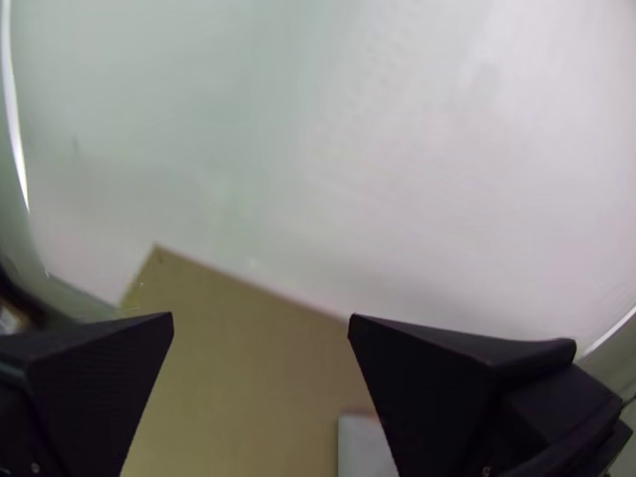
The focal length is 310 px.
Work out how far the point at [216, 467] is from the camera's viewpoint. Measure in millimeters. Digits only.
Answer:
322
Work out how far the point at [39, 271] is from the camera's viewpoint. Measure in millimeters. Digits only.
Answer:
655
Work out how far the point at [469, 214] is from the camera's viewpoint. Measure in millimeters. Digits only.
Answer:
445
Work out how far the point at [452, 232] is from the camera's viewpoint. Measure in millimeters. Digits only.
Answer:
471
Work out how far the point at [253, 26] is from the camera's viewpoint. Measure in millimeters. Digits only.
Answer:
280
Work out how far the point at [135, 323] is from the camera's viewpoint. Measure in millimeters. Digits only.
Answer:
70
